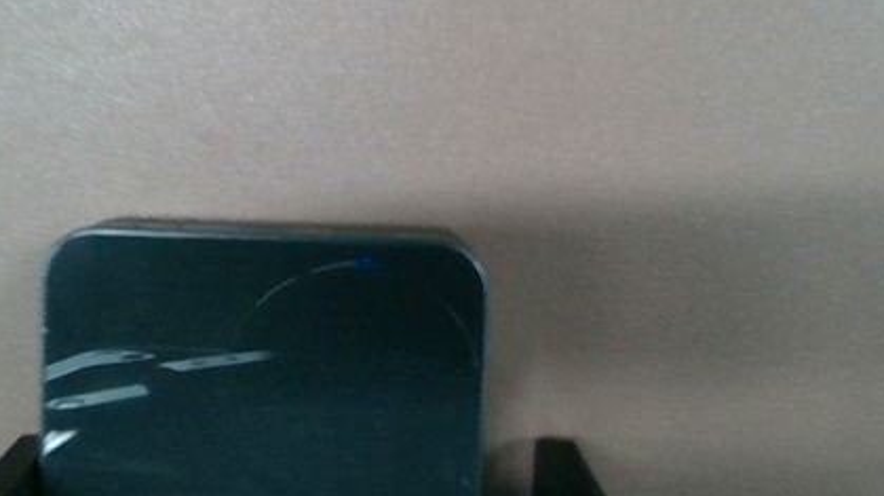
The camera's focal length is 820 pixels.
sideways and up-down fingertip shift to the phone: 0.2 inches left, 0.8 inches up
